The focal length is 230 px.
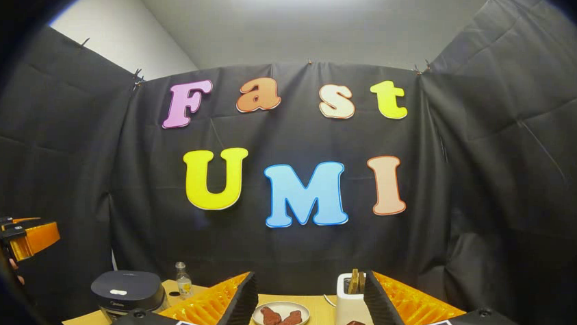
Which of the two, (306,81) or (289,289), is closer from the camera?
(289,289)

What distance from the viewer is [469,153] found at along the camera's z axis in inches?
28.36

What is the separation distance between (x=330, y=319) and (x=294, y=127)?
0.93 m

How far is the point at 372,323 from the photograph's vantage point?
0.44 m

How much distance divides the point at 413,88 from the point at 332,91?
50.4 cm

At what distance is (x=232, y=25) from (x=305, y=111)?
214.3 cm

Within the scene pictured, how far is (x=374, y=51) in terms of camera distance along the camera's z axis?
2.13 m

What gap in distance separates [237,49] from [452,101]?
105.56 inches

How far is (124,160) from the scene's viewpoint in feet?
3.23

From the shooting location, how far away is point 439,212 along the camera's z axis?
0.81m

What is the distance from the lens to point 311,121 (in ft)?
3.40

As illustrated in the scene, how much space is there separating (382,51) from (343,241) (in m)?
2.40

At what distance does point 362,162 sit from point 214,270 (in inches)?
35.85

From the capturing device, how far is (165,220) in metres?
0.95

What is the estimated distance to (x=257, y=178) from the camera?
38.60 inches

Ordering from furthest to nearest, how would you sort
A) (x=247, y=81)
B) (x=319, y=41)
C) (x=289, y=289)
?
(x=319, y=41) → (x=247, y=81) → (x=289, y=289)

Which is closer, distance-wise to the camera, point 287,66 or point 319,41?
point 287,66

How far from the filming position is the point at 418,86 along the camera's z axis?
3.505 feet

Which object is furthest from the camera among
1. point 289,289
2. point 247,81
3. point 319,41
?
point 319,41

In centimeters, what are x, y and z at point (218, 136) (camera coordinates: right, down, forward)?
(-34.6, -15.2, 104.2)

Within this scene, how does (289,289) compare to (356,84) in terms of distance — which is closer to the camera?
(289,289)

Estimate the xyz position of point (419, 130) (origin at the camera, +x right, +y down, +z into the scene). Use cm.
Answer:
(66.6, -20.3, 97.1)

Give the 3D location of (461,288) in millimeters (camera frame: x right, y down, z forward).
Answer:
(730, 592, 557)
